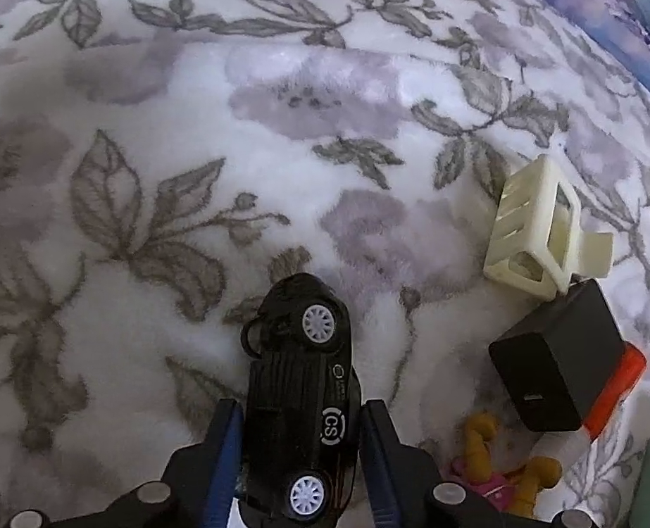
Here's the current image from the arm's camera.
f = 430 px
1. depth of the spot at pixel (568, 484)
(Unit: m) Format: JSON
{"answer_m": 0.149}
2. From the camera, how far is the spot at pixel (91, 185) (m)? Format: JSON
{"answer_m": 0.133}
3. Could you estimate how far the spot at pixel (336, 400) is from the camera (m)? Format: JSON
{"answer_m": 0.101}
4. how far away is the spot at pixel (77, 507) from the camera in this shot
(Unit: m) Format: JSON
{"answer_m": 0.100}
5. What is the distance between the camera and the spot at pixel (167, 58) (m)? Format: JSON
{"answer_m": 0.146}
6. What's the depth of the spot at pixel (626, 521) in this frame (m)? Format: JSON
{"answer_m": 0.152}
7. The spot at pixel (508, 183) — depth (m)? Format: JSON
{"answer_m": 0.176}
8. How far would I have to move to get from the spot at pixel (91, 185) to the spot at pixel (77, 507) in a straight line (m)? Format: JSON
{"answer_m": 0.107}
